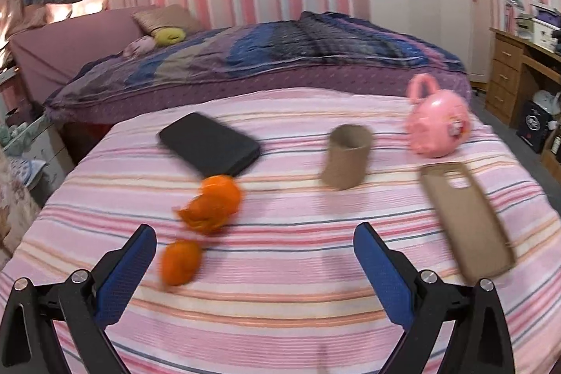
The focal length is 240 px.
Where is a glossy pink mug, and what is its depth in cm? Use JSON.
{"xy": [437, 124], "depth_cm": 21.2}
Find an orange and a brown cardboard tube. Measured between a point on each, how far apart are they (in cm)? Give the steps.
Orange: pixel (180, 262), depth ≈ 16.7 cm
Brown cardboard tube: pixel (356, 143), depth ≈ 21.7 cm
Offset across the image ≈ 18.0 cm
Depth offset = 21.7 - 16.7 = 5.0 cm
Total distance = √(offset across the image² + depth offset²) = √(18.0² + 5.0²) = 18.7 cm
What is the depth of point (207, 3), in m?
2.322
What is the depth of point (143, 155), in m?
0.323
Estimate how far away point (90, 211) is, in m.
0.238
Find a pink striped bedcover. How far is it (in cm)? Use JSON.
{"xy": [280, 327], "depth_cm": 13.0}
